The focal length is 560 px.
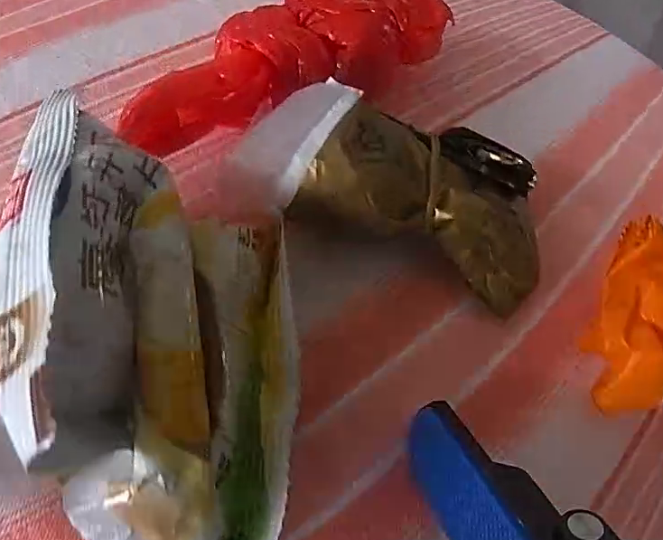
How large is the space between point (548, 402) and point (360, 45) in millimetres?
110

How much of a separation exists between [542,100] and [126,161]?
0.18m

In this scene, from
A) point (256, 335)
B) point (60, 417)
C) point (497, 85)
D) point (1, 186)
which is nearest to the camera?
point (60, 417)

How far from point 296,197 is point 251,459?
2.25 inches

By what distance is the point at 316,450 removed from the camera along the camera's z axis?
0.11 meters

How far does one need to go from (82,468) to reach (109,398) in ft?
0.04

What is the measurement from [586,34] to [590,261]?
0.17 meters

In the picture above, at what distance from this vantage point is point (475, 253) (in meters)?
0.14

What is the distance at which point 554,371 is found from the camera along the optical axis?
140mm

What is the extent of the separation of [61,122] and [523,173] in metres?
0.12

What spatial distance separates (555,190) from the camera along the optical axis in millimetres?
182

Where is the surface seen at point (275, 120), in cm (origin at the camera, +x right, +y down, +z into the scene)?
(-1.2, -3.4, 12.3)

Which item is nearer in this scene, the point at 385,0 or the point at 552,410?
the point at 552,410

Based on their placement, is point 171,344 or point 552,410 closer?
point 171,344

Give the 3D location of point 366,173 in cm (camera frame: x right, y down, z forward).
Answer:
(0.8, -2.1, 12.3)

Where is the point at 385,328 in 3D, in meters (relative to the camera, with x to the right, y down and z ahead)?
(0.013, 0.014, 0.135)

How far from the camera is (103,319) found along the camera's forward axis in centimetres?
8.2

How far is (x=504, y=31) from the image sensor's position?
0.24 m

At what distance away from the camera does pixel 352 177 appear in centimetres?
12.1

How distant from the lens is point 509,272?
0.14 metres

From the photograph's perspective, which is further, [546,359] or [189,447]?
[546,359]

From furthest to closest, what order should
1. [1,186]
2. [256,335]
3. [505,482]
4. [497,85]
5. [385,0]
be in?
[497,85], [385,0], [1,186], [256,335], [505,482]

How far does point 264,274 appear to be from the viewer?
11.6 centimetres
